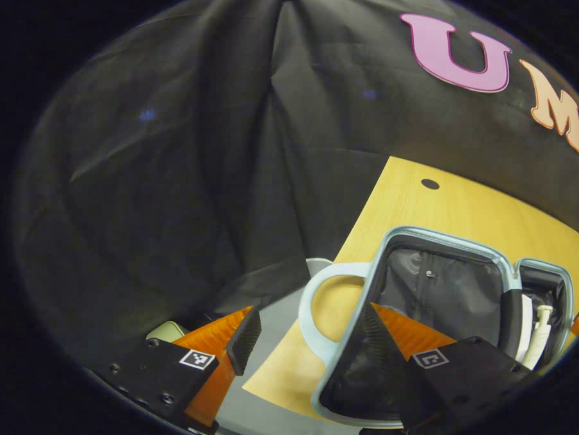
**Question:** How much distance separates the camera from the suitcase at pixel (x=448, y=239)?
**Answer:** 22.8 centimetres.

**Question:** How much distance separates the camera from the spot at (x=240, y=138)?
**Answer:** 50.6 centimetres.

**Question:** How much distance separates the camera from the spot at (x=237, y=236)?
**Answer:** 65.7 centimetres.

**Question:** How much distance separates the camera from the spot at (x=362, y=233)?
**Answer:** 34.8 centimetres.

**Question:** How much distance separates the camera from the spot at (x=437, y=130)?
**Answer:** 43.0 centimetres.

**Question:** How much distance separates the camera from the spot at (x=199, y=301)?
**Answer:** 60.2 centimetres.

